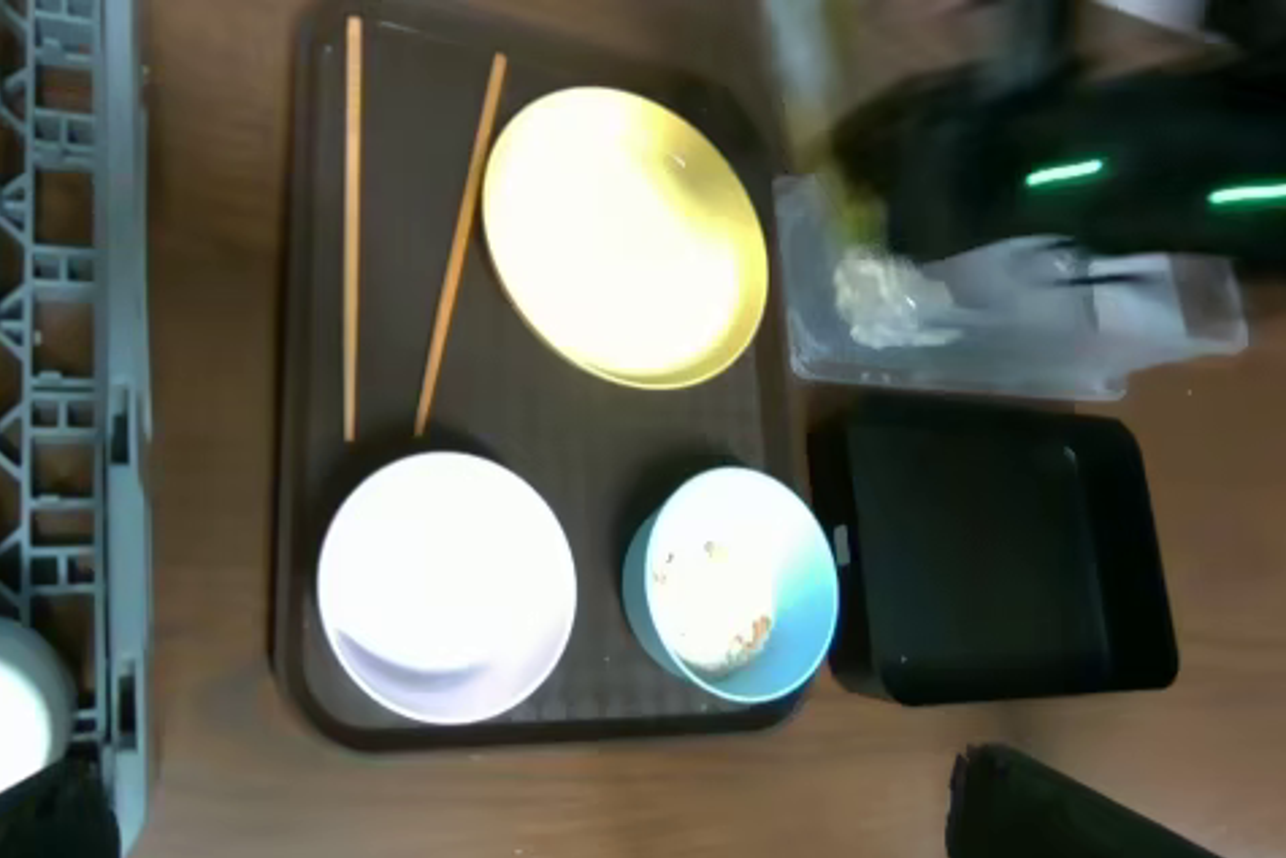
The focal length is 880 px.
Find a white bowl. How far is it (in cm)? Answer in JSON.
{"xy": [448, 577], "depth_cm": 43.1}
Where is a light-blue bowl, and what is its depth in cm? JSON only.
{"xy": [732, 504], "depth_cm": 48.7}
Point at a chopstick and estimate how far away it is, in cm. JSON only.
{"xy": [496, 71], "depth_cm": 50.9}
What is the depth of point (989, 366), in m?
0.597
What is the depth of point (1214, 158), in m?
0.260
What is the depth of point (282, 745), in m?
0.397
